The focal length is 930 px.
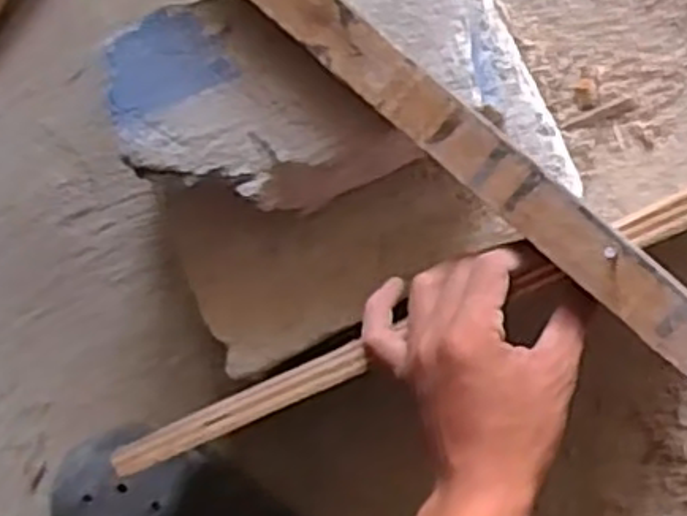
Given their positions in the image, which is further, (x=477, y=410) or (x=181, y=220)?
(x=181, y=220)

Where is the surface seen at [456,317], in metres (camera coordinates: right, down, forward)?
(0.055, 0.028, 0.441)

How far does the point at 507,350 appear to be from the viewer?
436 millimetres

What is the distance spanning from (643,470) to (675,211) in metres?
0.239

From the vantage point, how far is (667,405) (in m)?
0.595

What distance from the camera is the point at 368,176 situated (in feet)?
1.722

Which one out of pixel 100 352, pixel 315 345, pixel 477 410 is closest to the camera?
pixel 477 410

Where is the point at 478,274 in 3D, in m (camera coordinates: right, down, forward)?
(0.066, 0.008, 0.445)

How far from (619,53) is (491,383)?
0.267 meters

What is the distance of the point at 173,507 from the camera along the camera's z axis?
2.064 feet

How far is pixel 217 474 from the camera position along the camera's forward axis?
66.0cm

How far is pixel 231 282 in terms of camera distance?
60.8 cm

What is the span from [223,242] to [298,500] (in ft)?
0.644

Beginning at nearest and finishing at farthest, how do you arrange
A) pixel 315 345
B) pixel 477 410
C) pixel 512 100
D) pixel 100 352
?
pixel 477 410
pixel 512 100
pixel 315 345
pixel 100 352

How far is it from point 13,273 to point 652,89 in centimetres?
47.6

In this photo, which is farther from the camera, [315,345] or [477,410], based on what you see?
[315,345]

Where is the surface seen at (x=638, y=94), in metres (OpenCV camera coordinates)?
(0.189, -0.105, 0.571)

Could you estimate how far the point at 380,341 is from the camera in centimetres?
48.3

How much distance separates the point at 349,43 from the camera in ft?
1.524

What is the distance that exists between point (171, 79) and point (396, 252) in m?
0.162

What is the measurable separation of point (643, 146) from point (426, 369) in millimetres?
240

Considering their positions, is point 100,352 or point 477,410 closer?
point 477,410

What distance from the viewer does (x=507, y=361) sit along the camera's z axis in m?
0.432
